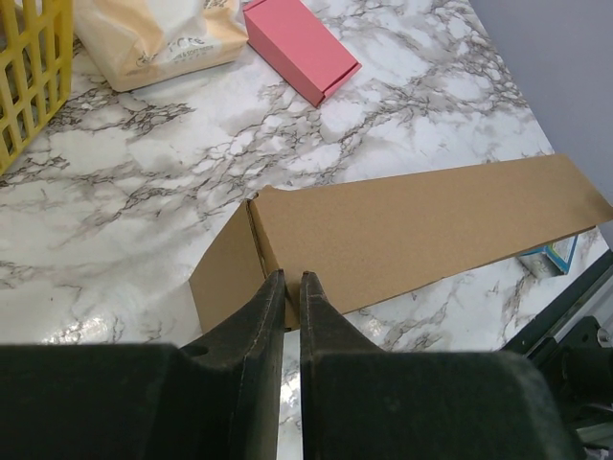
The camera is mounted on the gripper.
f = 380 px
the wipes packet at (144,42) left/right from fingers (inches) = left by 5.1
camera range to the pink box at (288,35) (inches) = 16.2
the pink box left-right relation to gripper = left
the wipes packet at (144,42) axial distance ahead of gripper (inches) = 9.3
